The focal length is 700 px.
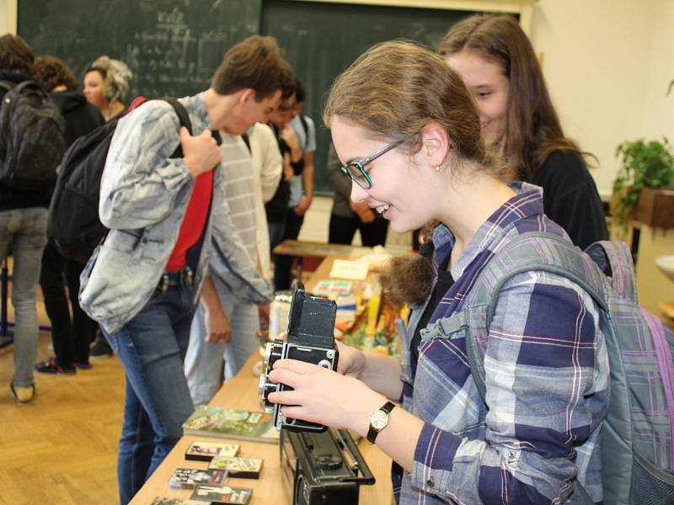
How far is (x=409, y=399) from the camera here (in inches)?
48.8

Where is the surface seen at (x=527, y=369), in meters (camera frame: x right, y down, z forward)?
(0.23, 0.14, 0.86)

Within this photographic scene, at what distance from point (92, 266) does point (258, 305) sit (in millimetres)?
755

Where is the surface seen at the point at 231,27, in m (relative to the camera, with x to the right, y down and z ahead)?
(-0.89, -1.90, 5.92)

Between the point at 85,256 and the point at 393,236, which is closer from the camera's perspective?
the point at 85,256

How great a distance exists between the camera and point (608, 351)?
93 centimetres

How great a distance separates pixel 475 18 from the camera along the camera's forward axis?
1.65 m

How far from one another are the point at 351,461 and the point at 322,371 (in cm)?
35

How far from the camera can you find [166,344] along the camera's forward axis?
6.55 ft

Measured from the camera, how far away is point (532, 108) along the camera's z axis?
1.59 m

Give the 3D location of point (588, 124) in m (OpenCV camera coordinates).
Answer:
(2.16, -1.10, 6.03)

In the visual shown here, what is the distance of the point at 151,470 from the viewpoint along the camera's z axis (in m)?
2.08

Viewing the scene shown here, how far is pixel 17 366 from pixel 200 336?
1.31m

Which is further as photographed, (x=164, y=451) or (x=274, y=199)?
(x=274, y=199)

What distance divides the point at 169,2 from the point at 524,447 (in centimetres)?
585

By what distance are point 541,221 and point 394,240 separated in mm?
5354

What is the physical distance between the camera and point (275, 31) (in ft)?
19.6

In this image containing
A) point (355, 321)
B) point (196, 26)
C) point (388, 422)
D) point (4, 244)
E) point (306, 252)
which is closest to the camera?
point (388, 422)

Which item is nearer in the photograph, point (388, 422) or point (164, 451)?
point (388, 422)

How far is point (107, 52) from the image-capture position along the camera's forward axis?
6.05m

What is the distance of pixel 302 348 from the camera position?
102 centimetres

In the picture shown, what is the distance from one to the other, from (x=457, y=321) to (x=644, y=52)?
578 centimetres

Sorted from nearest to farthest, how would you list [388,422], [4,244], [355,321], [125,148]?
[388,422]
[125,148]
[355,321]
[4,244]
